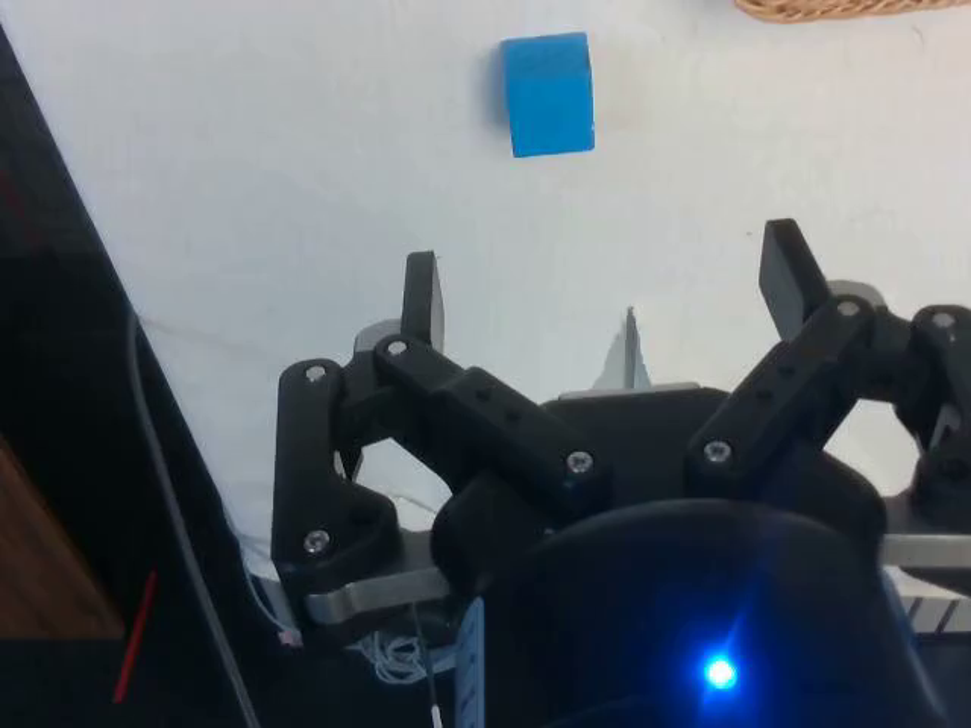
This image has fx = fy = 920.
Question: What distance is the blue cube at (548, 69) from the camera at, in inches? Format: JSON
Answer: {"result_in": 20.6}

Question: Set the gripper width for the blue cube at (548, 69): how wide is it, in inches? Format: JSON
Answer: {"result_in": 1.9}

